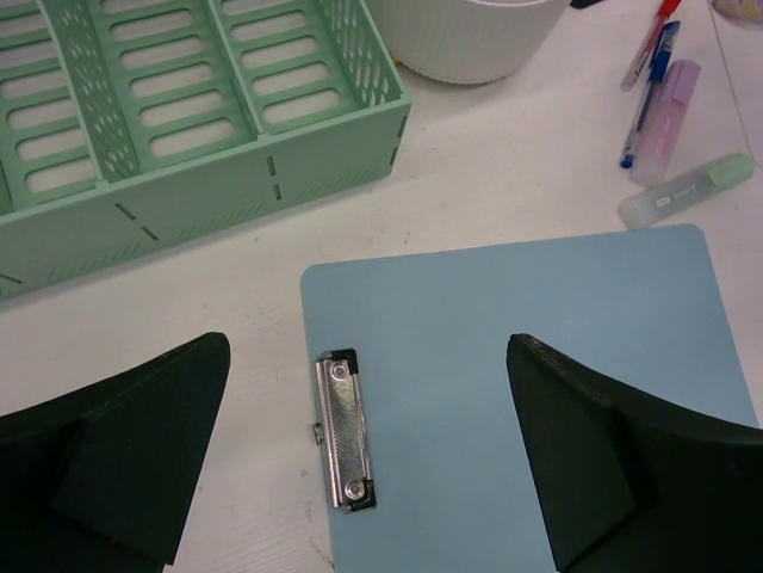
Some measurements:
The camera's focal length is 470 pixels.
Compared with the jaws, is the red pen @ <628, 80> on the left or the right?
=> right
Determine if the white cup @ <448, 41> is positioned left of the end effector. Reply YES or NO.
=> NO
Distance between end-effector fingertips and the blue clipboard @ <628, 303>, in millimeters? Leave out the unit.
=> 262
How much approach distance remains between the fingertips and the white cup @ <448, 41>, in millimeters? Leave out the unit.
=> 227
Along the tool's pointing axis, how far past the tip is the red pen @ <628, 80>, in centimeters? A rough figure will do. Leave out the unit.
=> 29
